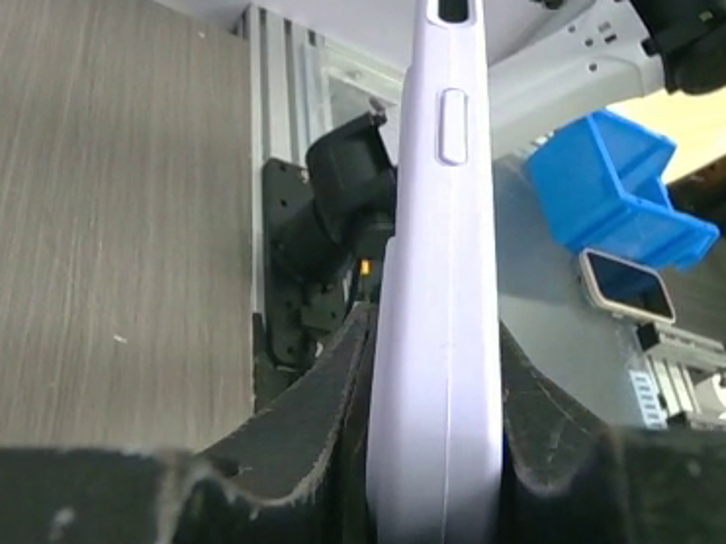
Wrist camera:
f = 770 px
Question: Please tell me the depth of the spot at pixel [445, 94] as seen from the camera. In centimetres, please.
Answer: 10.7cm.

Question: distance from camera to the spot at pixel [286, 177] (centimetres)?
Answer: 68.3cm.

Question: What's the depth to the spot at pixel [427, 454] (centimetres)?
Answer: 7.4cm.

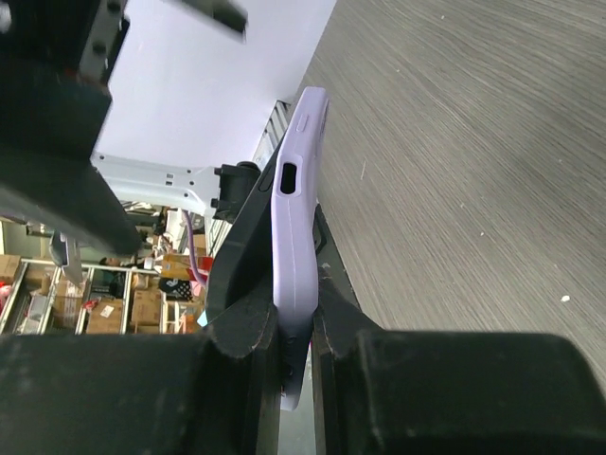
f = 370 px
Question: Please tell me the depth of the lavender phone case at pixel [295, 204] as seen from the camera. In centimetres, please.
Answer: 11.5cm.

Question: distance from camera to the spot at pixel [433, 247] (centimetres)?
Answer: 35.2cm.

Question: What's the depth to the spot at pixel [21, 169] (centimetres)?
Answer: 15.2cm.

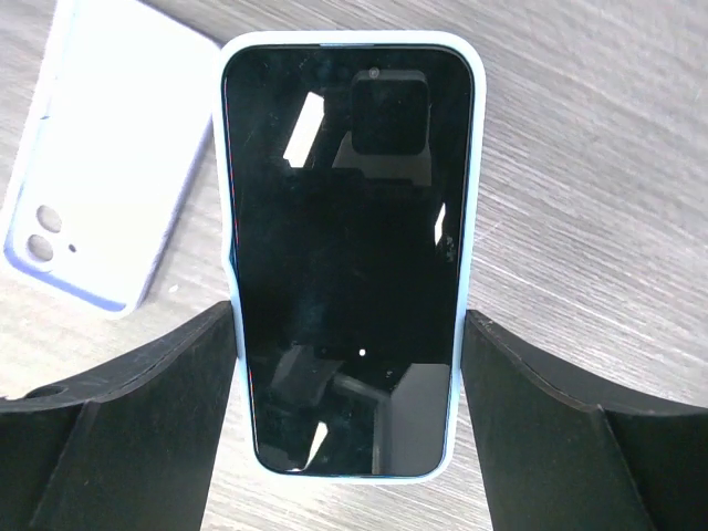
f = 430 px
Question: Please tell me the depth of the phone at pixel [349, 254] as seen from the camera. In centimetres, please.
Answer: 13.4cm.

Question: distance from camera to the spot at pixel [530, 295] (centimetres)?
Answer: 23.3cm.

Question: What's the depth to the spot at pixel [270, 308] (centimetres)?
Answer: 13.9cm.

